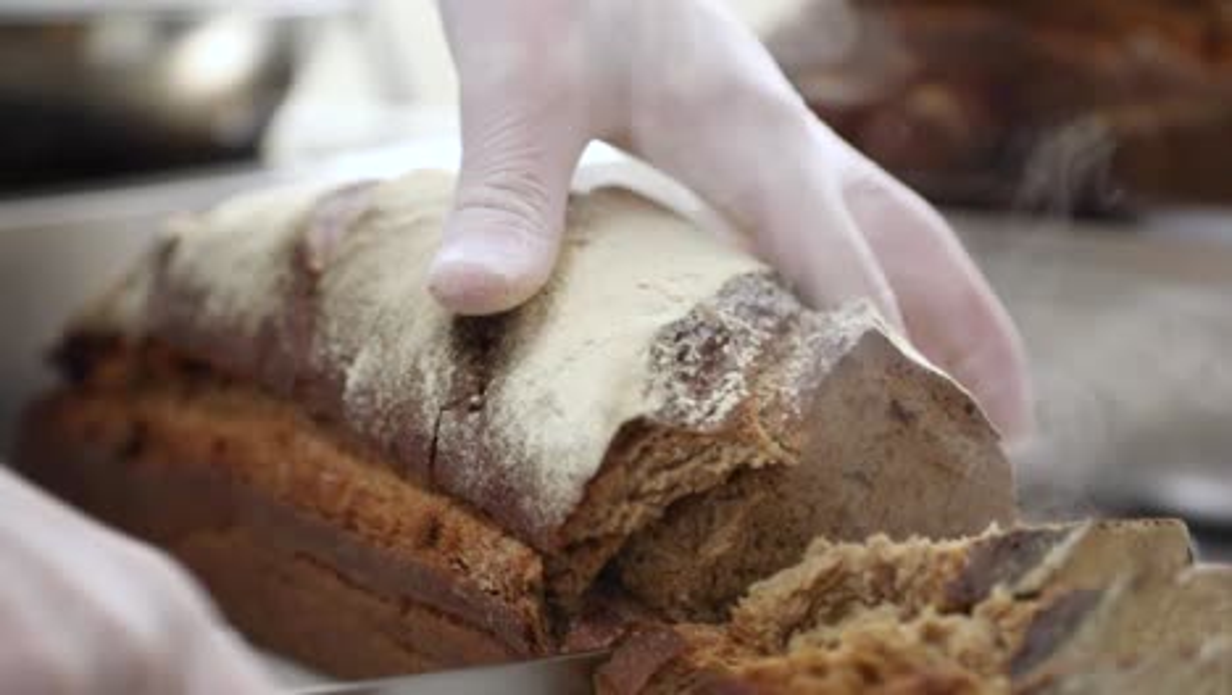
Q: At what distance from the camera does the loaf of bread at [485, 427] appear?
A: around 0.649 metres
